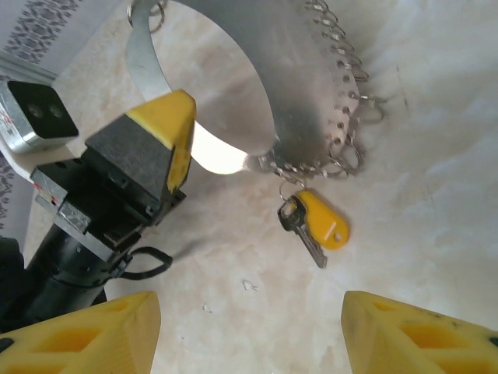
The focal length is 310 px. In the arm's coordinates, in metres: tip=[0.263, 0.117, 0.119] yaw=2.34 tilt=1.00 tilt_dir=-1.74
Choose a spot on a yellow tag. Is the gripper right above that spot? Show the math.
Yellow tag: pixel (327, 227)
Going straight down, the gripper lands at: (381, 294)
Offset right in the image ~ -0.026 m
Offset up in the image ~ 0.039 m
Image right, in the arm's axes = (cos(yaw), sin(yaw)) = (cos(2.34), sin(2.34)) = (-0.696, 0.718)
Image up, in the arm's axes = (-sin(yaw), cos(yaw)) = (-0.718, -0.696)
Move = offset right * image right + offset up * image up = -0.026 * (-0.696, 0.718) + 0.039 * (-0.718, -0.696) = (-0.010, -0.046) m
Target = tip + move = (0.263, 0.117) + (-0.010, -0.046) = (0.253, 0.071) m
Distance to move = sqrt((-0.010)**2 + (-0.046)**2) = 0.047 m
Lined up (within 0.02 m)? 0.047 >= 0.02, so no
